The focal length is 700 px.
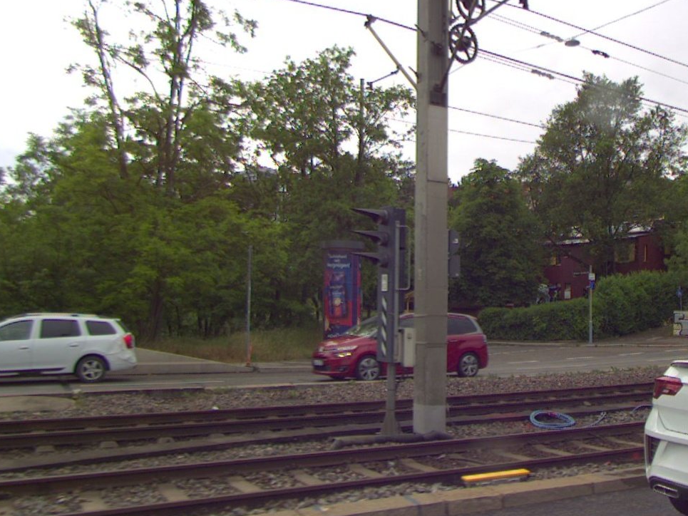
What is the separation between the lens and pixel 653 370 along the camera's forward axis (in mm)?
3597

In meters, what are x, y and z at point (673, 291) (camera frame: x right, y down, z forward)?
(22.16, 2.13, 44.80)

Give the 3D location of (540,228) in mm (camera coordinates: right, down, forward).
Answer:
(14528, -2163, 50662)

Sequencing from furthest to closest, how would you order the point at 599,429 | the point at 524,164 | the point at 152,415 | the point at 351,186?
the point at 524,164 > the point at 351,186 > the point at 152,415 > the point at 599,429

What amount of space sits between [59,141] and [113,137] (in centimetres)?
280

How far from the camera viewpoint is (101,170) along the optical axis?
22.2 m

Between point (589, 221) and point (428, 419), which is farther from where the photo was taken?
point (589, 221)

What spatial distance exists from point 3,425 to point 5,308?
11452 millimetres

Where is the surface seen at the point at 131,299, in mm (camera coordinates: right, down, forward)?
(-6999, 1373, 24669)

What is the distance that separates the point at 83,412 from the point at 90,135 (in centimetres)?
1328

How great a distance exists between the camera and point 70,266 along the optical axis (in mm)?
21179

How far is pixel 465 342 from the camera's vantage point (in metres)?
17.3

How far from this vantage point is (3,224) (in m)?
22.1

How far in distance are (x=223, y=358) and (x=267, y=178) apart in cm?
1856

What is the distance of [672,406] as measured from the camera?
325 cm

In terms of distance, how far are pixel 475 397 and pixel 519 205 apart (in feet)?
129

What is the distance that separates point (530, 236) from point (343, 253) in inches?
931

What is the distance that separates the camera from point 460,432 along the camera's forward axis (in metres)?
9.53

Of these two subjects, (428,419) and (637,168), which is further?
(637,168)

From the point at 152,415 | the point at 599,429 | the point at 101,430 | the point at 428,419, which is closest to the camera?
the point at 599,429

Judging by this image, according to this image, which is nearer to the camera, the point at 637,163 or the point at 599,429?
the point at 599,429

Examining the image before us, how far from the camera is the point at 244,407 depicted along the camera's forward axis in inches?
482

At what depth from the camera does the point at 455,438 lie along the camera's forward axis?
912cm
